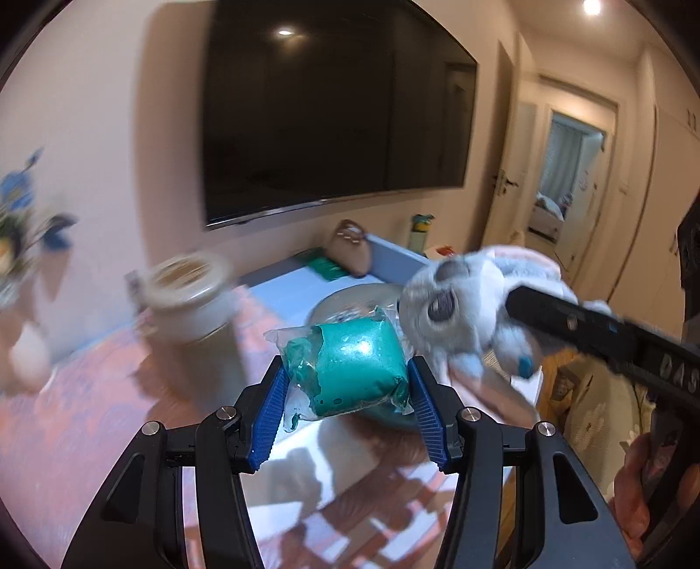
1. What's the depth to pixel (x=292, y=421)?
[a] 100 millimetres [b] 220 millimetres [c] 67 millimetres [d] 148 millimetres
a
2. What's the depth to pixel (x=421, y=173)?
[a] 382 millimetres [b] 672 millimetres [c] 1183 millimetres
b
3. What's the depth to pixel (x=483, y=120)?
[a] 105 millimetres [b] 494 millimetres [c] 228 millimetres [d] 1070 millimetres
d
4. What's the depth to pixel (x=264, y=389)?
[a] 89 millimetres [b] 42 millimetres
a
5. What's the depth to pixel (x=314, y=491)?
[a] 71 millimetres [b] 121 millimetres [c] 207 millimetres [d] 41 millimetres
c
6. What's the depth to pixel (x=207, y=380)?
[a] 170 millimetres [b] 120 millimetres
a
